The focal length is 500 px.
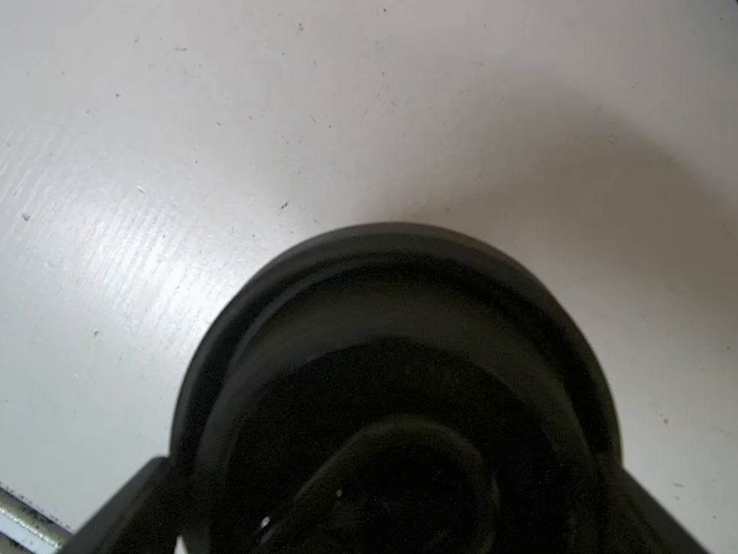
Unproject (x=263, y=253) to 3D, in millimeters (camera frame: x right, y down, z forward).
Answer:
(-43, -10, 208)

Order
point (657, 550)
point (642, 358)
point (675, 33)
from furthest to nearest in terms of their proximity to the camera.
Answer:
point (642, 358) > point (675, 33) > point (657, 550)

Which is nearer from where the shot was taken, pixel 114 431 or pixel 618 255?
pixel 618 255

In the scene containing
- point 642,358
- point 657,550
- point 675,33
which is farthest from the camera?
point 642,358

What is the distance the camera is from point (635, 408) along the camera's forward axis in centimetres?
21.5

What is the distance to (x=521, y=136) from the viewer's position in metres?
0.195

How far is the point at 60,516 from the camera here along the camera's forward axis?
0.234m

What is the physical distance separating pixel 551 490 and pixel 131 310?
7.16 inches

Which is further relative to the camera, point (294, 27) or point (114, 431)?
point (114, 431)

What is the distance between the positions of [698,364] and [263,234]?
0.608ft

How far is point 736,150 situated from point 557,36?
0.275 ft

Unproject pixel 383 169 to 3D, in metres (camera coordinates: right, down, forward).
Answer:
(0.006, -0.041, 0.199)

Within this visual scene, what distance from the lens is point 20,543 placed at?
0.783 ft

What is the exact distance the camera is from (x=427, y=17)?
18.7cm

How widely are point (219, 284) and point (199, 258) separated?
13 millimetres

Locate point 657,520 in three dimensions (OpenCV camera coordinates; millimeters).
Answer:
(46, 36, 85)

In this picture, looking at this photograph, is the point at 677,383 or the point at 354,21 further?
the point at 677,383

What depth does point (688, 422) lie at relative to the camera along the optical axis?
21.6 centimetres

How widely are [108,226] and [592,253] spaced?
0.651 feet

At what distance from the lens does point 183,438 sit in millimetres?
100

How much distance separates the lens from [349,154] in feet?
0.652

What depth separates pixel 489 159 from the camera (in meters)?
0.197

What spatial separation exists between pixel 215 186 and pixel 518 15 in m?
0.137
